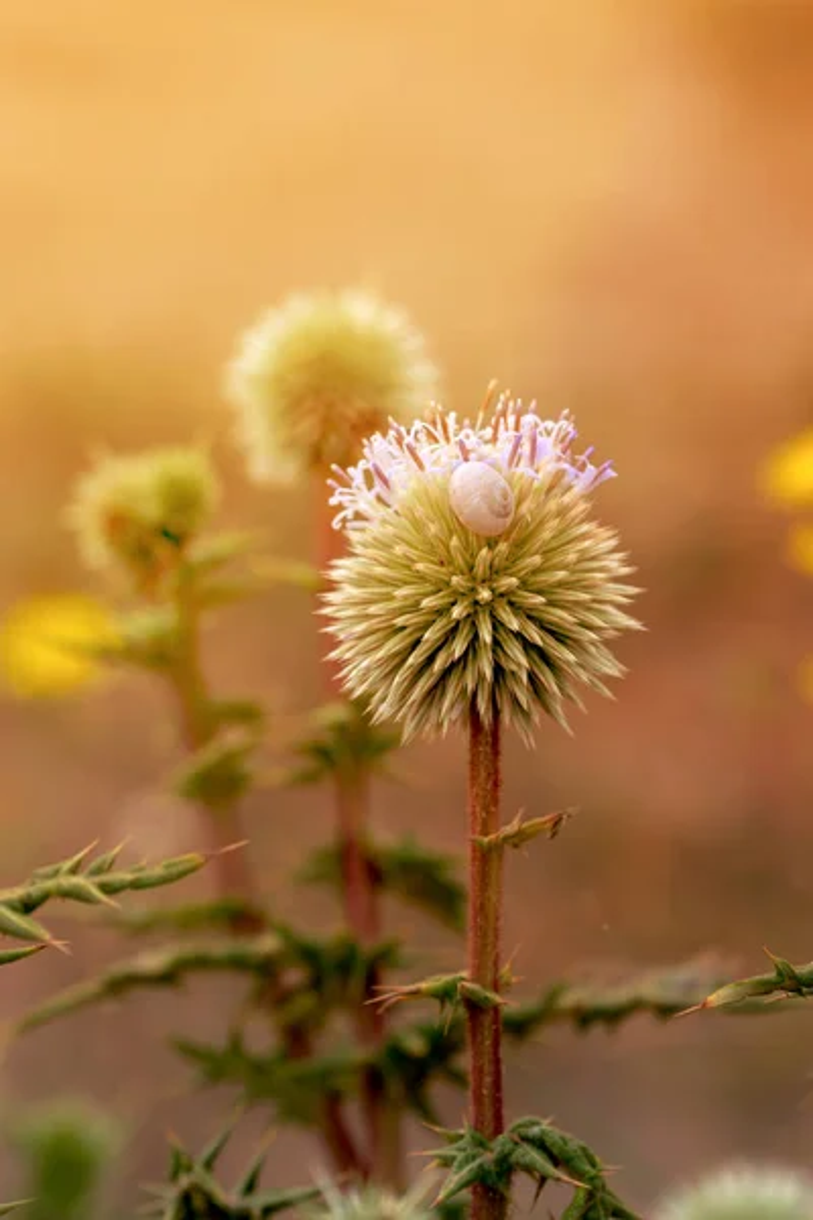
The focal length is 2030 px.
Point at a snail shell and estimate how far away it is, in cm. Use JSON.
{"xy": [480, 499], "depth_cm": 26.7}
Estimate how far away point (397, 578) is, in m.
0.28
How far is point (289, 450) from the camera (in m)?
0.37
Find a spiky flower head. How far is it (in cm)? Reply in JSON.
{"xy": [476, 572], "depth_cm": 28.0}
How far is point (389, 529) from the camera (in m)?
0.28
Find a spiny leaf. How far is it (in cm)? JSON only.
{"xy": [159, 972], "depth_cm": 34.2}
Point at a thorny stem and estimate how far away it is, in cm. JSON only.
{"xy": [358, 899], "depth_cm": 38.0}
